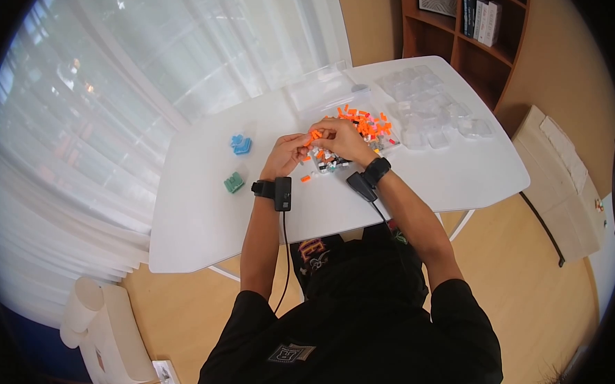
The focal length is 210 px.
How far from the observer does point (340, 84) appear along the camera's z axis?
2.209 feet

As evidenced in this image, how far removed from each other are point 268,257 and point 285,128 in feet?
1.235

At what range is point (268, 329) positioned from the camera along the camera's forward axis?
11.84 inches

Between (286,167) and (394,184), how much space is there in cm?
23.3

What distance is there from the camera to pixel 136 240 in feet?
4.876

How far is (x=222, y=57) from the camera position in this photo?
1744 mm

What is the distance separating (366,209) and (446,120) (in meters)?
0.342

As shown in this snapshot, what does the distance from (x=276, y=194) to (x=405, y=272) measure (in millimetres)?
358

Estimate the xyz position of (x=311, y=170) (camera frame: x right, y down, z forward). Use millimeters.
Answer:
(11, -53, 517)

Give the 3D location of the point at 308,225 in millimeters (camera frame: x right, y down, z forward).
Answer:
(2, 77, 482)

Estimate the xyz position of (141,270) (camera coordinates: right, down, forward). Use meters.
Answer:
(-1.431, 0.698, 1.325)

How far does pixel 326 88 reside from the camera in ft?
2.183

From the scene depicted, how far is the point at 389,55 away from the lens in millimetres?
1220

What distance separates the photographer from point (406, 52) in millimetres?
1167

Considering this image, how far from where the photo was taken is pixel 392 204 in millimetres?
392

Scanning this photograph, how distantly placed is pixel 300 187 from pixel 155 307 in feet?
5.490

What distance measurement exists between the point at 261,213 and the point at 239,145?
0.265 metres

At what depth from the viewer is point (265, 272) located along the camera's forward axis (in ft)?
1.355
